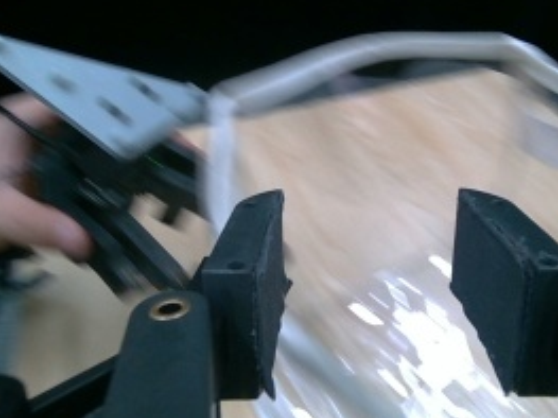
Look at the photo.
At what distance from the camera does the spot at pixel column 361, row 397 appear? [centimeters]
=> about 31 centimeters
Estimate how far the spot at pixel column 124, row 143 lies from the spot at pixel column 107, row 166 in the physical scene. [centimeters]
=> about 3 centimeters
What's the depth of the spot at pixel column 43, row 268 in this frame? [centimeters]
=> about 40 centimeters
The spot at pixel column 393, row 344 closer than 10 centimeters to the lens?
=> no
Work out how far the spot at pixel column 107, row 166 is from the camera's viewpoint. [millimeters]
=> about 249 millimeters
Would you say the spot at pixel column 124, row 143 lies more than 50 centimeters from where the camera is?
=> no
